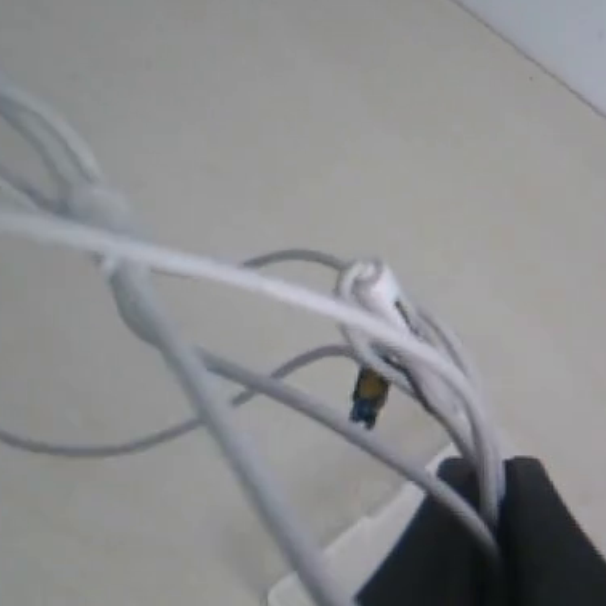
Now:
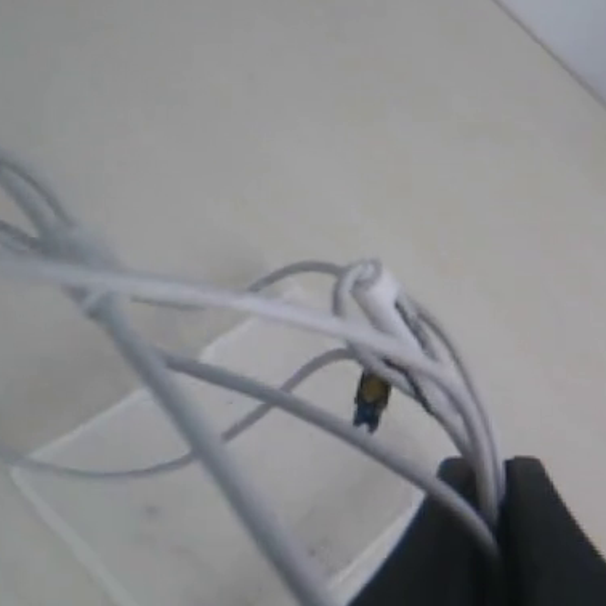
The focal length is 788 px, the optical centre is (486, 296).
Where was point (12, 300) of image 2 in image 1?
[248, 438]
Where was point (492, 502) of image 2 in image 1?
on the gripper
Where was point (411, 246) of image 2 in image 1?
[571, 368]
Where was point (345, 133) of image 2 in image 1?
[505, 268]
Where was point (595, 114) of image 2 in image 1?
out of view
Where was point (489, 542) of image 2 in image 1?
on the gripper
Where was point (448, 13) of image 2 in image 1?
[585, 148]
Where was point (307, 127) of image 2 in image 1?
[472, 265]
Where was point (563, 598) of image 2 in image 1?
on the gripper
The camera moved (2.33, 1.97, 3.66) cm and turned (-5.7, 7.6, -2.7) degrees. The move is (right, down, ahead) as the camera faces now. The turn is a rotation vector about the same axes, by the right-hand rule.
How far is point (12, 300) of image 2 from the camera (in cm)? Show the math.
In image 1: (248, 438)
Lens distortion: small
Without the rotation = (248, 438) rotated by (5.7, -7.6, 2.7) degrees = (127, 349)
Parallax in x = 127 - 12 = 115 px
Pixels from centre = 127 - 486 = -359 px
Depth = (focal length * move right - pixels from centre * move ahead) / parallax = (788 * 2.33 - (-359) * 3.66) / 115 = (1836.04 - (-1313.94)) / 115 = 3149.98 / 115 = 27.4 cm
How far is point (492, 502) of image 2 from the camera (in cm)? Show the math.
In image 1: it moves with the camera, so can't triangulate
Estimated depth ~ 10.2 cm
